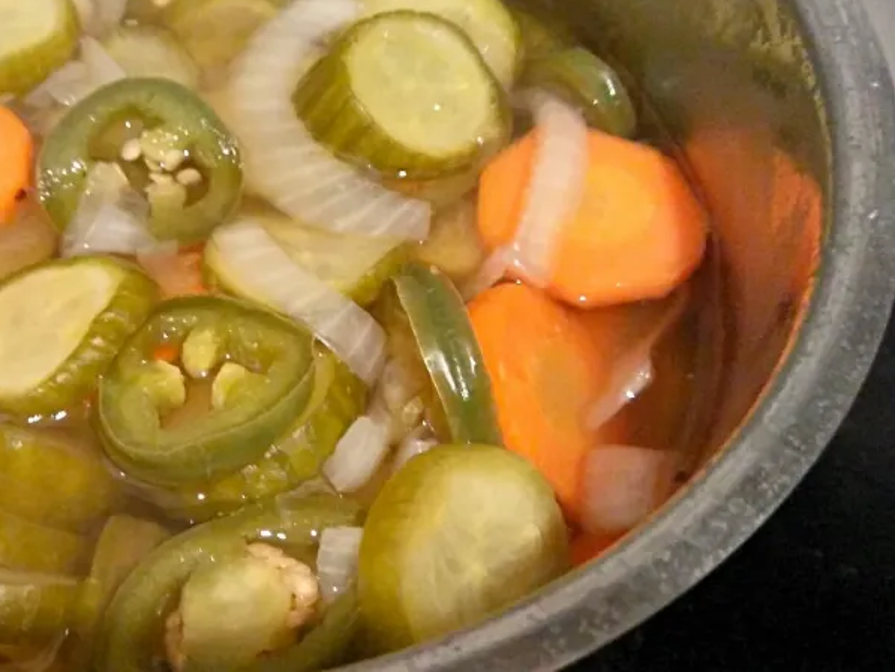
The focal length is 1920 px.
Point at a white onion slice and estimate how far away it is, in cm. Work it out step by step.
Pixel: (291, 141)
Edges: (264, 27), (348, 231)
Size in pixels = sqrt((348 - 264)**2 + (231 - 27)**2) = 221 px
Physical size ~ 3.3 cm
Distance from the camera = focal length * physical size / size in pixels = 1920 * 3.3 / 221 = 28.7 cm
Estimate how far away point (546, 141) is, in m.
0.286
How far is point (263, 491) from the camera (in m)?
0.254
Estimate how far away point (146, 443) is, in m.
0.249
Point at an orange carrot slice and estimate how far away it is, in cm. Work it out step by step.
Pixel: (607, 221)
Edges: (478, 188), (703, 248)
Size in pixels = sqrt((703 - 478)**2 + (248 - 188)**2) = 233 px
Physical size ~ 3.5 cm
Distance from the camera = focal length * physical size / size in pixels = 1920 * 3.5 / 233 = 28.8 cm
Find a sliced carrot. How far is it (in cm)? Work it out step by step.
Pixel: (540, 380)
Edges: (510, 284), (573, 509)
Size in pixels = sqrt((573 - 510)**2 + (509 - 284)**2) = 234 px
Physical size ~ 3.3 cm
Distance from the camera = focal length * physical size / size in pixels = 1920 * 3.3 / 234 = 27.1 cm
